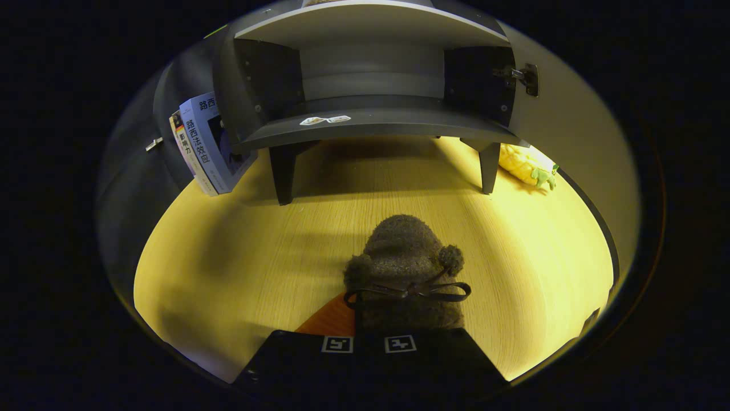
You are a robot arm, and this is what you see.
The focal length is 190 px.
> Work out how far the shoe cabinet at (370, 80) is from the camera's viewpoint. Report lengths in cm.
About 35.3 cm
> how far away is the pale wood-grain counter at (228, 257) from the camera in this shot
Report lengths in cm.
About 19.7 cm
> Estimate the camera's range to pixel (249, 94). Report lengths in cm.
About 15.7 cm
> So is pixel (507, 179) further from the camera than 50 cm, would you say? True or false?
False
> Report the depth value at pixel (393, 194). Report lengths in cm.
About 28.1 cm
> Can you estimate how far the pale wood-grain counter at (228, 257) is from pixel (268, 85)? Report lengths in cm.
About 30.5 cm
